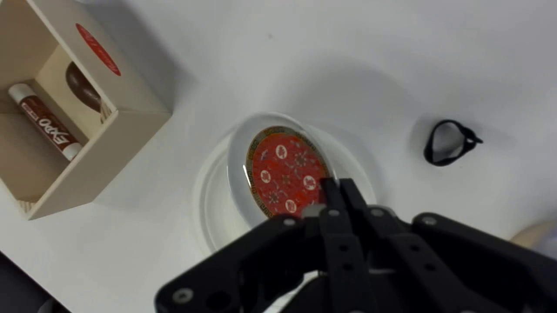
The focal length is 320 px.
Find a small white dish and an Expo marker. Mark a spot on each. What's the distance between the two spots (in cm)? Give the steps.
Small white dish: at (283, 169), depth ≈ 21.1 cm
Expo marker: at (45, 121), depth ≈ 29.1 cm
Offset in the image plane ≈ 22.0 cm
Depth offset = 29.1 − 21.1 = 8.0 cm
Total distance = √(offset in the image plane² + depth offset²) = √(22.0² + 8.0²) = 23.4 cm
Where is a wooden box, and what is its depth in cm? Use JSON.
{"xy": [139, 130], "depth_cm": 26.0}
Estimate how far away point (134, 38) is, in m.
0.280
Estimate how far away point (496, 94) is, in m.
0.208
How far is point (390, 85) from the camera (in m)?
0.225
